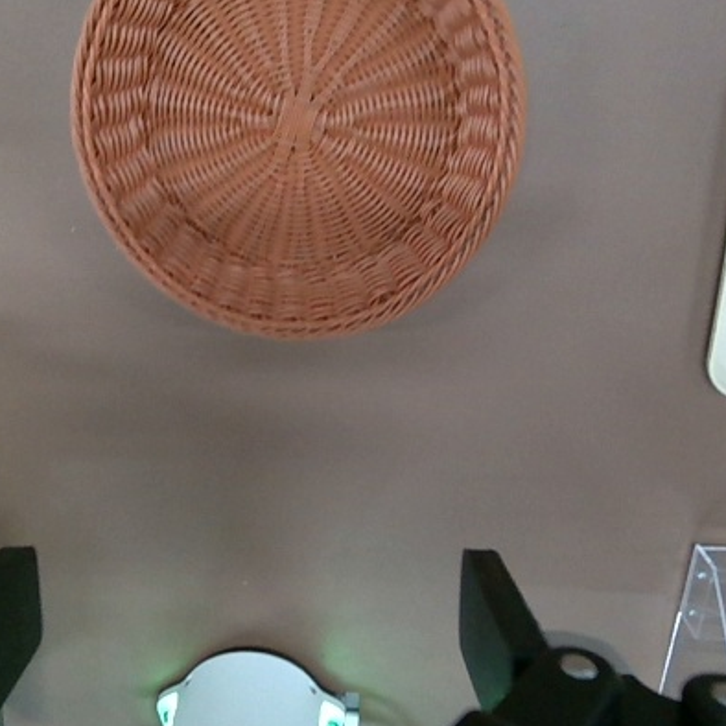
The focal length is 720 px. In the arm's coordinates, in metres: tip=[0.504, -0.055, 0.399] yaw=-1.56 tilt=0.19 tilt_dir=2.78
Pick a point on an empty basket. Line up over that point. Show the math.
Empty basket: pixel (299, 104)
Where the gripper would land: (325, 223)
Offset right in the image ≈ -0.018 m
Offset up in the image ≈ 0.084 m
Image right, in the arm's axes = (cos(yaw), sin(yaw)) = (cos(-1.56), sin(-1.56)) = (0.011, -1.000)
Image up, in the arm's axes = (-sin(yaw), cos(yaw)) = (1.000, 0.011)
Move = offset right × image right + offset up × image up = -0.018 × (0.011, -1.000) + 0.084 × (1.000, 0.011) = (0.084, 0.019) m
Target = tip + move = (0.504, -0.055) + (0.084, 0.019) = (0.588, -0.036) m
Distance to move = √(0.084² + 0.019²) = 0.086 m
Already lined up (within 0.02 m)? 0.086 ≥ 0.02, so no
